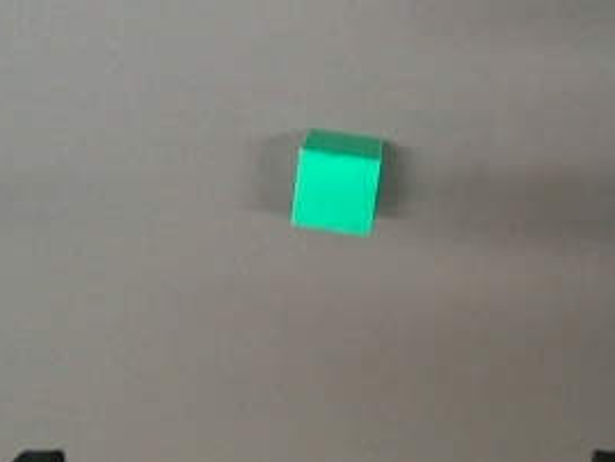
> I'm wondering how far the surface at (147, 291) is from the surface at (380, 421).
~0.135 metres
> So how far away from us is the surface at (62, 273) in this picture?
~0.447 metres
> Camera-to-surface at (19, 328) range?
~0.461 metres
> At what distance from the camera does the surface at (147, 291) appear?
~0.445 metres
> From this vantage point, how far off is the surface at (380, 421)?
~0.458 metres
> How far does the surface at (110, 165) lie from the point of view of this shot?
~0.423 metres
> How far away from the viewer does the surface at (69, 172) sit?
~0.427 metres
